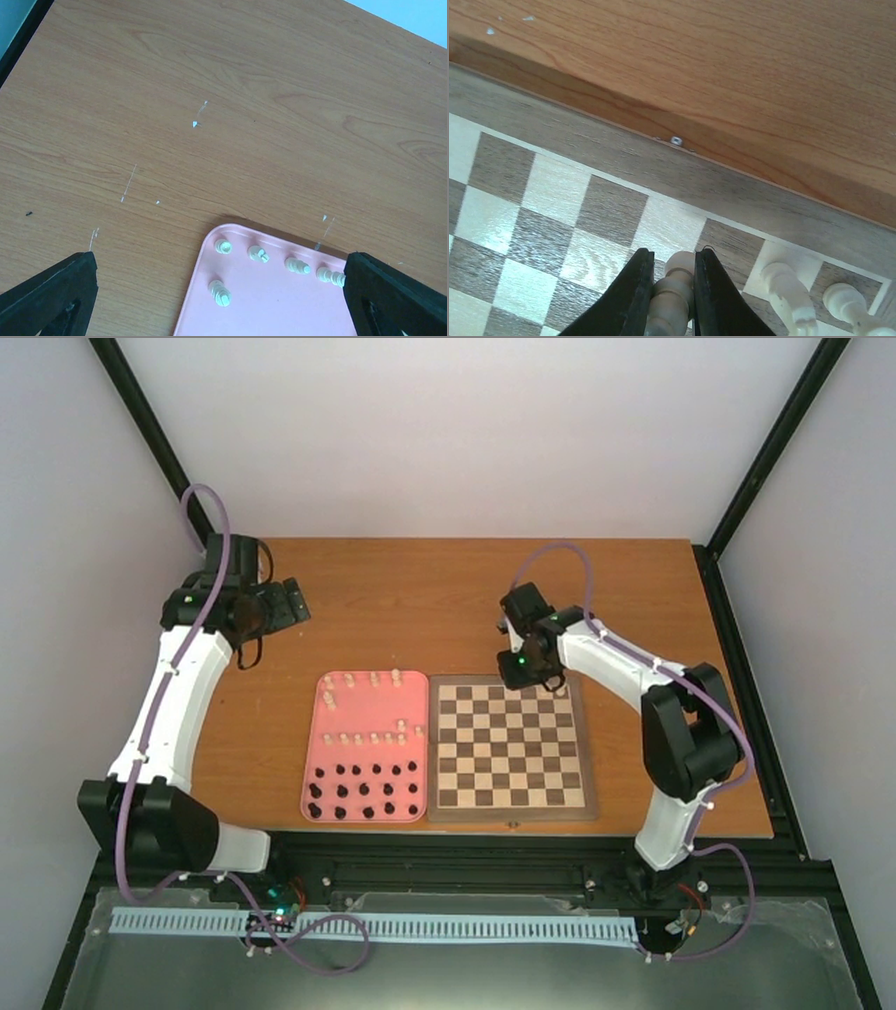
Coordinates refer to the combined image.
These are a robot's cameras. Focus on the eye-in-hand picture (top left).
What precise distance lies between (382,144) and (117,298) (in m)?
0.401

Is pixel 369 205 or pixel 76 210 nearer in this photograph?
pixel 76 210

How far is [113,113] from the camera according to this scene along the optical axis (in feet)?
1.104

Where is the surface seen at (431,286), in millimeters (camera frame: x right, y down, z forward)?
(278, 158, 375)

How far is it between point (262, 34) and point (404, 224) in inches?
13.08

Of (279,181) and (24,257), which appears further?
(279,181)

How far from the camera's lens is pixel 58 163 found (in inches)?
12.29

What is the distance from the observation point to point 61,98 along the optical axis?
32.7cm

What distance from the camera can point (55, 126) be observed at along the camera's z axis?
0.320m

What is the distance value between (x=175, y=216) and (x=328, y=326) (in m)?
0.227

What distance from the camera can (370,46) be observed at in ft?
1.432

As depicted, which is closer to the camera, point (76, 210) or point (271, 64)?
point (76, 210)

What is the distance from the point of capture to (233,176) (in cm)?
35.1

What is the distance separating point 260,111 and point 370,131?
0.167 metres

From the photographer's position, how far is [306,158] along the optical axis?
37.6cm

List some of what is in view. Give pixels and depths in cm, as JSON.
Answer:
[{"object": "counter", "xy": [208, 81], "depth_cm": 36.9}]

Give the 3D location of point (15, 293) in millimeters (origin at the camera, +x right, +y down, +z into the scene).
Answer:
(-48, 29, 64)

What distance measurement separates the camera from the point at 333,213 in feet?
1.205
